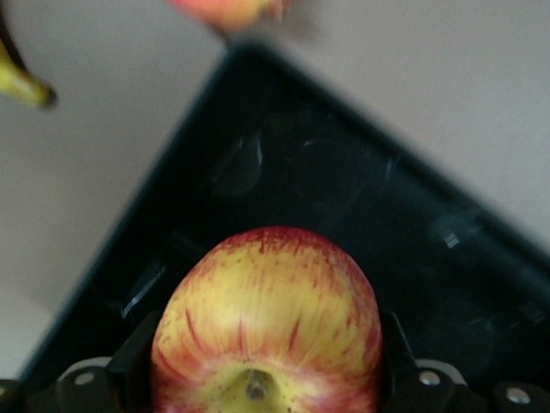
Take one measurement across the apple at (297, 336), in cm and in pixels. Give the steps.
True span ≈ 6.7 cm
Edges: (154, 336), (381, 336)
Span in pixels = 381 − 154 = 227 px
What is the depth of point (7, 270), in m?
0.342
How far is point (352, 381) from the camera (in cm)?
11.9
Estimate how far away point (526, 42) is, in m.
0.265
